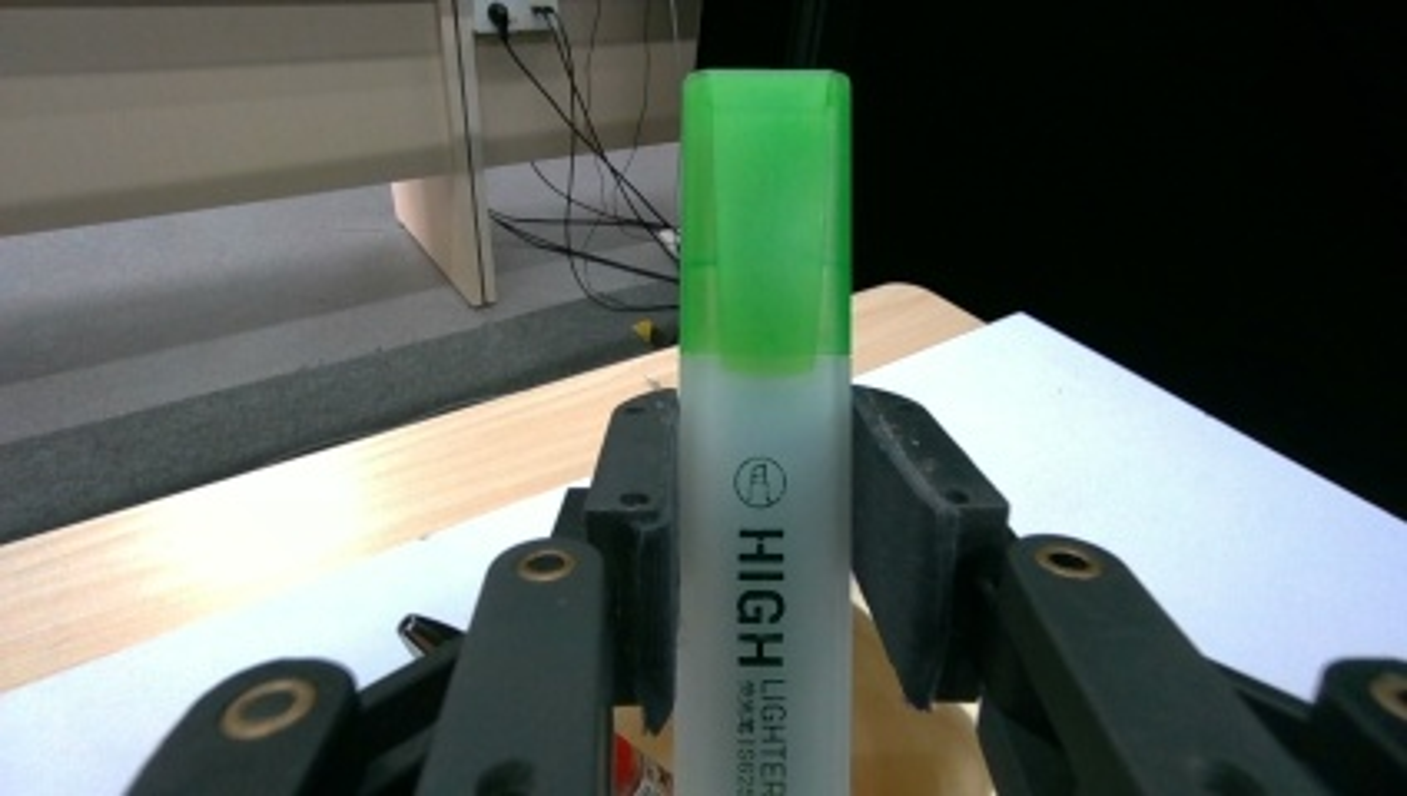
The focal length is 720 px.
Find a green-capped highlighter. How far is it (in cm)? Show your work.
Position in the image: (764, 323)
Opposite edges: (681, 431), (847, 433)
Span in pixels = √((847 - 681)² + (433 - 431)²) = 166 px
True span ≈ 2.1 cm
Depth = focal length · true span / span in pixels = 720 · 2.1 / 166 = 9.1 cm
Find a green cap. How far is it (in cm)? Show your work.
Position in the image: (764, 140)
Opposite edges: (764, 71), (764, 369)
Span in pixels = 369 - 71 = 298 px
True span ≈ 3.5 cm
Depth = focal length · true span / span in pixels = 720 · 3.5 / 298 = 8.5 cm
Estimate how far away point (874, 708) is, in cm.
14.9
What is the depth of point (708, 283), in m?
0.086
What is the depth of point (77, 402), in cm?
132.0
